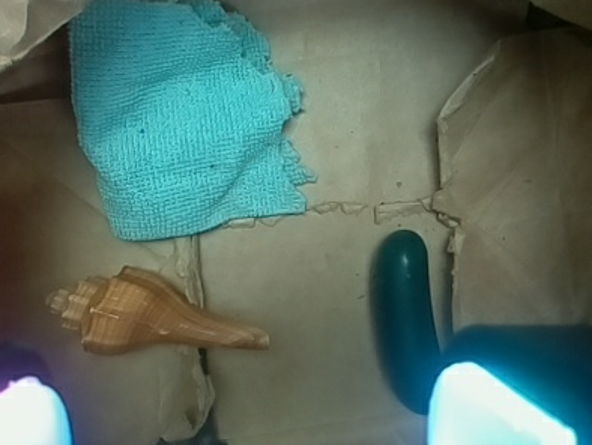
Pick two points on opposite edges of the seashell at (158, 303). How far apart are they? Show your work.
True size: about 2.6 cm
Endpoints: (157, 274), (160, 345)
Size in the image = sqrt((160 - 157)^2 + (345 - 274)^2) = 71 px
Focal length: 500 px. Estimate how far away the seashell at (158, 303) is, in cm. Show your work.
Distance from the camera = focal length * true size / size in the image = 500 * 2.6 / 71 = 18.3 cm
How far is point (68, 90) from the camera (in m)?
0.200
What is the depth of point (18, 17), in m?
0.107
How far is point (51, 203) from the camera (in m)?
0.205
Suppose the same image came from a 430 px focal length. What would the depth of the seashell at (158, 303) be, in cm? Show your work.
Distance from the camera = focal length * true size / size in the image = 430 * 2.6 / 71 = 15.7 cm
